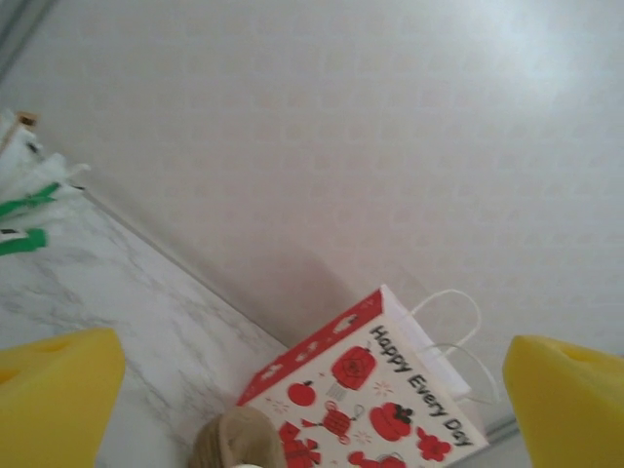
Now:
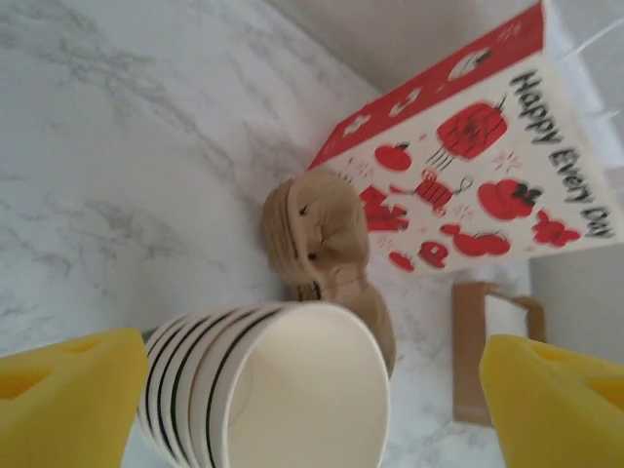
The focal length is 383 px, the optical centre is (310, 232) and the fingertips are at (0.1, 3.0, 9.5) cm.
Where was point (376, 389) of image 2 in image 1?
out of view
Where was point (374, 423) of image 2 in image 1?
out of view
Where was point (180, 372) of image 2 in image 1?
out of view
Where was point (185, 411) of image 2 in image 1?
out of view
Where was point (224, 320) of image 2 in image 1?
out of view
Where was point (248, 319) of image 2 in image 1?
out of view
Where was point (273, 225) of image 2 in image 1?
[204, 455]
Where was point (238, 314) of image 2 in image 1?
out of view
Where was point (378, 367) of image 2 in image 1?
out of view
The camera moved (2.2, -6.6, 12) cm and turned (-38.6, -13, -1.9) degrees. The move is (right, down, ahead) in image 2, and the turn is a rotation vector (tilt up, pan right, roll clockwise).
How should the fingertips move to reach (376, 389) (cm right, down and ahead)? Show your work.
Same point in image 1: out of view, so can't triangulate
Depth by eye ≈ 18.4 cm
Right of the camera = (x − centre x) × depth / focal length = (376 − 310) × 18.4 / 383 = 3.2 cm
Down from the camera = (y − centre y) × depth / focal length = (389 − 232) × 18.4 / 383 = 7.5 cm
Offset = (right, down, depth) − fingertips = (3.2, 7.5, 18.4) − (0.1, 3.0, 9.5) = (3.1, 4.5, 8.9) cm
Would the fingertips close on that exact spot? no
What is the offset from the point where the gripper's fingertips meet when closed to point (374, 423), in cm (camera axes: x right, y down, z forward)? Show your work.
Same point in image 1: out of view, so can't triangulate
Depth by eye ≈ 17.9 cm
Right of the camera = (x − centre x) × depth / focal length = (374 − 310) × 17.9 / 383 = 3.0 cm
Down from the camera = (y − centre y) × depth / focal length = (423 − 232) × 17.9 / 383 = 8.9 cm
Offset = (right, down, depth) − fingertips = (3.0, 8.9, 17.9) − (0.1, 3.0, 9.5) = (2.9, 5.9, 8.4) cm
Would the fingertips close on that exact spot? no
